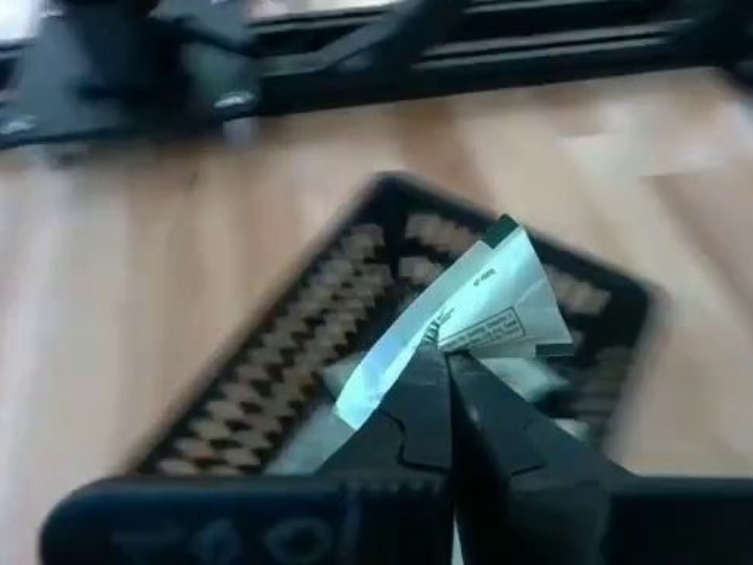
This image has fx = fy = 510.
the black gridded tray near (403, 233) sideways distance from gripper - 1.0 cm to the left
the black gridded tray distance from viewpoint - 20.0 cm
